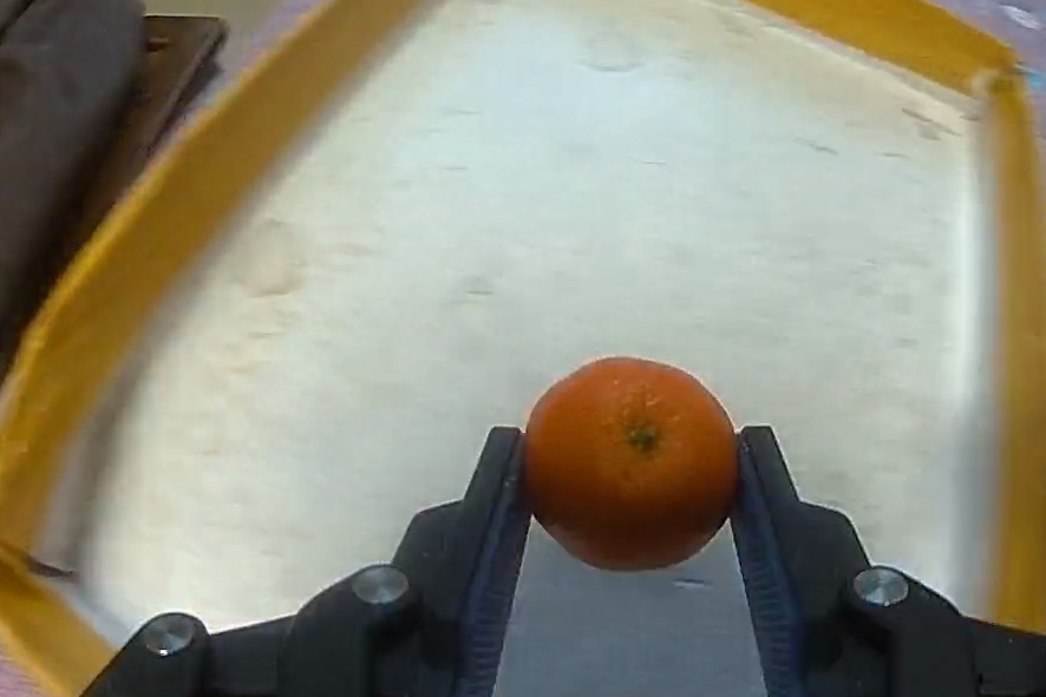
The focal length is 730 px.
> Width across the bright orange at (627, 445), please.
3.2 centimeters.
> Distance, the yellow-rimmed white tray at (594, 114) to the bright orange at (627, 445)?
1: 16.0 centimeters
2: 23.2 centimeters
1
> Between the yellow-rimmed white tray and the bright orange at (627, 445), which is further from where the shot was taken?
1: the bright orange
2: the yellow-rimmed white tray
2
